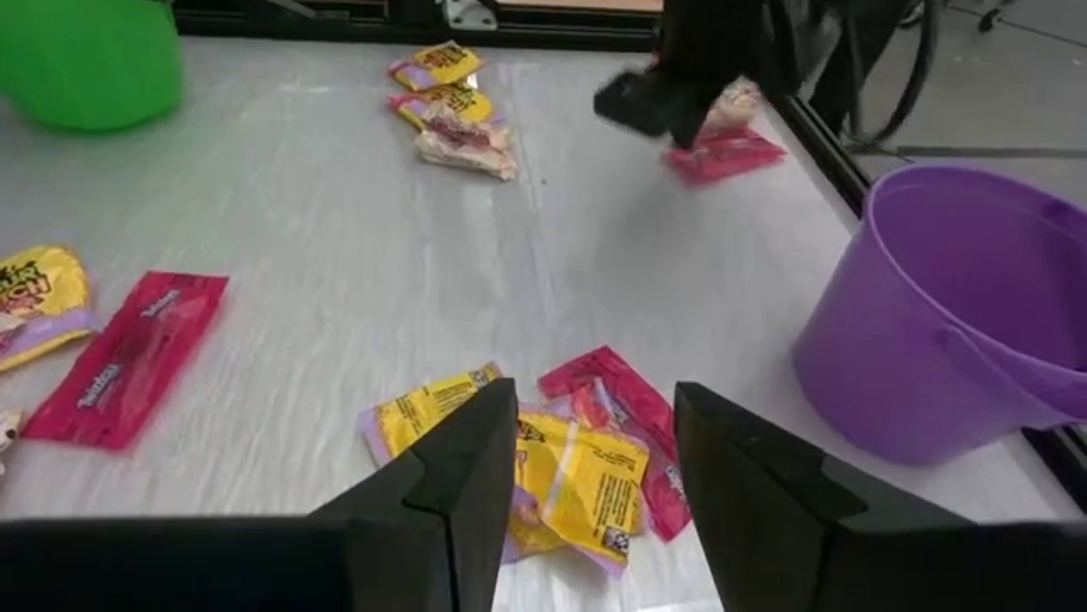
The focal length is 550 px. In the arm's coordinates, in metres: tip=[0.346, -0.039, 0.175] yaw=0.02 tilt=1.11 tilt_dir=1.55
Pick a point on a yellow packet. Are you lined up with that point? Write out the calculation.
Yellow packet: at (405, 417)
Spot straight below the gripper: below the image
Offset right in the image ≈ -0.072 m
Offset up in the image ≈ 0.094 m
Image right, in the arm's axes = (cos(yaw), sin(yaw)) = (cos(0.02), sin(0.02)) = (1.000, 0.020)
Image up, in the arm's axes = (-sin(yaw), cos(yaw)) = (-0.020, 1.000)
Move = offset right × image right + offset up × image up = -0.072 × (1.000, 0.020) + 0.094 × (-0.020, 1.000) = (-0.074, 0.093) m
Goal = tip + move = (0.346, -0.039) + (-0.074, 0.093) = (0.272, 0.054) m
Length of the move = √((-0.074)² + 0.093²) = 0.119 m
Lined up (within 0.02 m)? 0.119 ≥ 0.02, so no
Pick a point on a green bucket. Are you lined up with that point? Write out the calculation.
Green bucket: at (89, 50)
Spot straight below the gripper: below the image
Offset right in the image ≈ -0.308 m
Offset up in the image ≈ 0.310 m
Image right, in the arm's axes = (cos(yaw), sin(yaw)) = (cos(0.02), sin(0.02)) = (1.000, 0.020)
Image up, in the arm's axes = (-sin(yaw), cos(yaw)) = (-0.020, 1.000)
Move = offset right × image right + offset up × image up = -0.308 × (1.000, 0.020) + 0.310 × (-0.020, 1.000) = (-0.314, 0.304) m
Goal = tip + move = (0.346, -0.039) + (-0.314, 0.304) = (0.032, 0.265) m
Length of the move = √((-0.314)² + 0.304²) = 0.437 m
Lined up (within 0.02 m)? 0.437 ≥ 0.02, so no
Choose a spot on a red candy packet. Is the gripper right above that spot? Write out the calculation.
Red candy packet: at (639, 408)
Spot straight below the gripper: below the image
Offset right in the image ≈ 0.054 m
Offset up in the image ≈ 0.111 m
Image right, in the arm's axes = (cos(yaw), sin(yaw)) = (cos(0.02), sin(0.02)) = (1.000, 0.020)
Image up, in the arm's axes = (-sin(yaw), cos(yaw)) = (-0.020, 1.000)
Move = offset right × image right + offset up × image up = 0.054 × (1.000, 0.020) + 0.111 × (-0.020, 1.000) = (0.052, 0.112) m
Goal = tip + move = (0.346, -0.039) + (0.052, 0.112) = (0.398, 0.073) m
Length of the move = √(0.052² + 0.112²) = 0.123 m
Lined up (within 0.02 m)? 0.123 ≥ 0.02, so no
